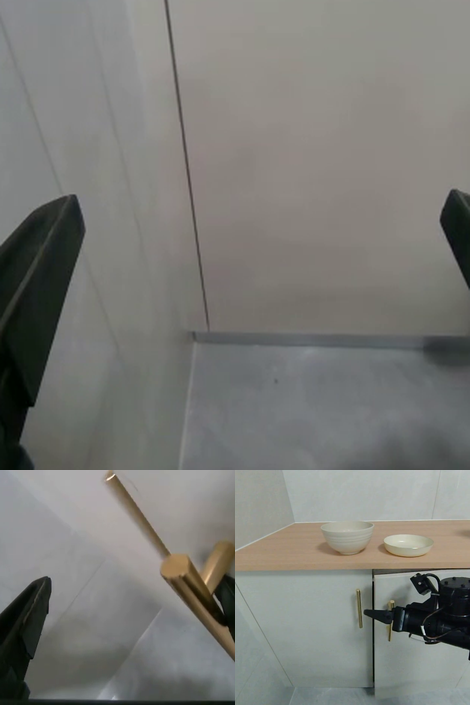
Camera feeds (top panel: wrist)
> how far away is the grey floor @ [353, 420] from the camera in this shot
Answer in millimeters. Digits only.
716
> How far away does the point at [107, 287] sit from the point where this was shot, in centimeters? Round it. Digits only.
37
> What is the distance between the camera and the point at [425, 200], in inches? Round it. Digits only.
22
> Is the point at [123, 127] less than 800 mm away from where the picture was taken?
Yes.
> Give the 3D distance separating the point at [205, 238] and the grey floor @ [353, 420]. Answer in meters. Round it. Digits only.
0.35
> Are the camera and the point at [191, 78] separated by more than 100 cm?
No.
